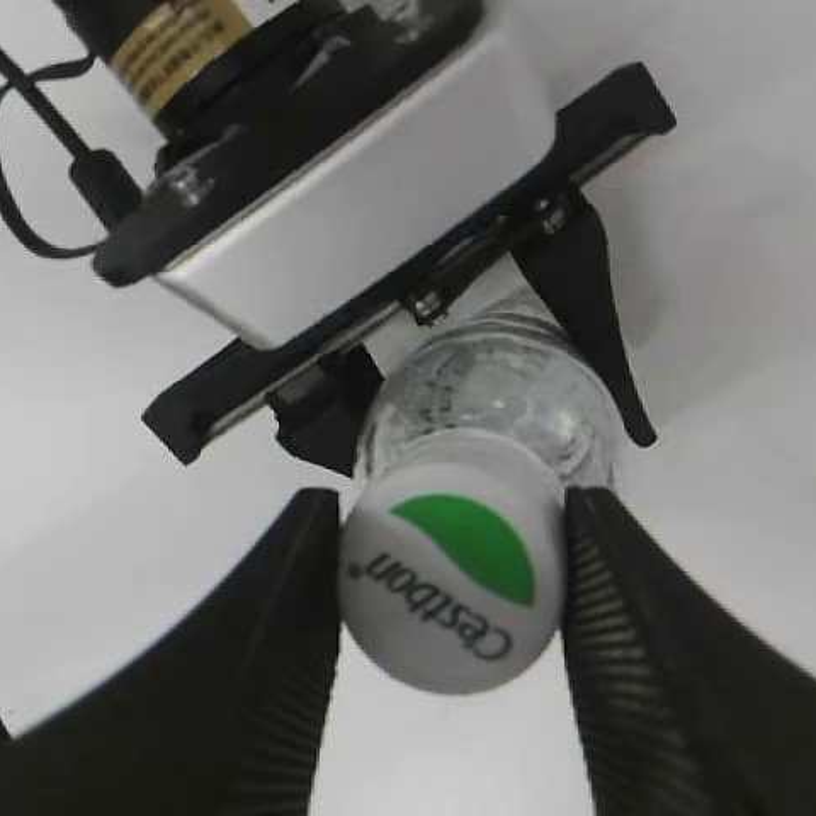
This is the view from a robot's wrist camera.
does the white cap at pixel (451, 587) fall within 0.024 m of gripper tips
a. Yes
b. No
a.
